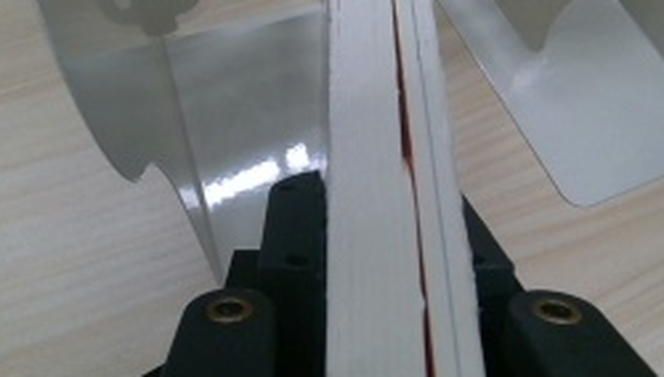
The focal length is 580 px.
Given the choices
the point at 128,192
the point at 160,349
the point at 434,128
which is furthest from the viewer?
the point at 128,192

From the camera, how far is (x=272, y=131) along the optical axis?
0.254 m

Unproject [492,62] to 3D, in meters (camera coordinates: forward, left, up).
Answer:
(0.275, -0.075, 0.060)

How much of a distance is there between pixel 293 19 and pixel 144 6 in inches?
2.76

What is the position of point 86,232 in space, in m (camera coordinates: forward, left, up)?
(0.231, 0.100, -0.018)

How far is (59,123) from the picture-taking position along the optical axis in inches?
9.88

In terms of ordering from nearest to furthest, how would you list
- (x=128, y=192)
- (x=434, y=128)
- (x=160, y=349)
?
(x=434, y=128), (x=160, y=349), (x=128, y=192)

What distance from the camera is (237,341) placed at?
6.8 cm

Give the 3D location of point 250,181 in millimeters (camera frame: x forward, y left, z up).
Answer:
(243, 35, 3)

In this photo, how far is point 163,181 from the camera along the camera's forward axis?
24.2 centimetres

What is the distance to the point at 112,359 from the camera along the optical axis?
0.211m

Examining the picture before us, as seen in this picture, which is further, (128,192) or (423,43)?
(128,192)

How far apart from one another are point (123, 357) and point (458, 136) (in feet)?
0.543

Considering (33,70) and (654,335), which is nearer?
(654,335)

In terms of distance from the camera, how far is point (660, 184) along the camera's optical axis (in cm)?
25.3

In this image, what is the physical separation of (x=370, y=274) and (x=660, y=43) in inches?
10.50

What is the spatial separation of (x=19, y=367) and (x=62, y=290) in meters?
0.031

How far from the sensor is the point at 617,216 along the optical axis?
0.808 feet

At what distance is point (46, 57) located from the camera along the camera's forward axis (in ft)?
0.869

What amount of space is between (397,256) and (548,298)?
0.071 ft

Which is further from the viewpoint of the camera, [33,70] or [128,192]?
[33,70]

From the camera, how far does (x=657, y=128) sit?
0.264 meters

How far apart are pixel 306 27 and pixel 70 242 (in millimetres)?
145
